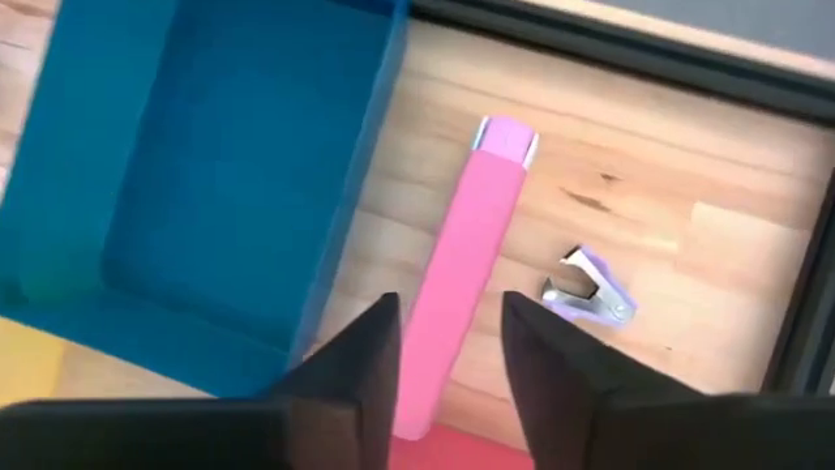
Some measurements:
From the camera's perspective, is 'to the left of the purple staple remover at (609, 306)' a wrong description of where the pink stapler at (479, 213) is? -> no
If the image is revealed gradually from the bottom up, which of the purple staple remover at (609, 306) or the pink stapler at (479, 213) appears last? -> the pink stapler
If a left-to-right scan line sweeps across the photo, does it pass the gripper before or after the purple staple remover at (609, 306)? -> before
